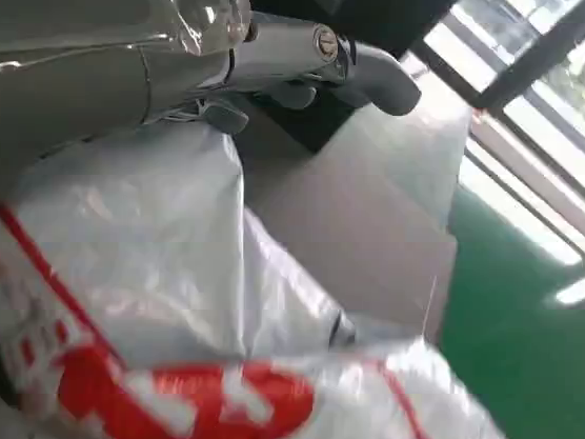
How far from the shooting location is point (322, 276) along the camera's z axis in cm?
26.5

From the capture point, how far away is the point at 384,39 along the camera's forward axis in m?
0.277

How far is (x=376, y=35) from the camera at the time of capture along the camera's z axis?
0.912ft

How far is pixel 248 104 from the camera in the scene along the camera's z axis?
0.339 meters

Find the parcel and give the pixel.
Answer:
[166,273]
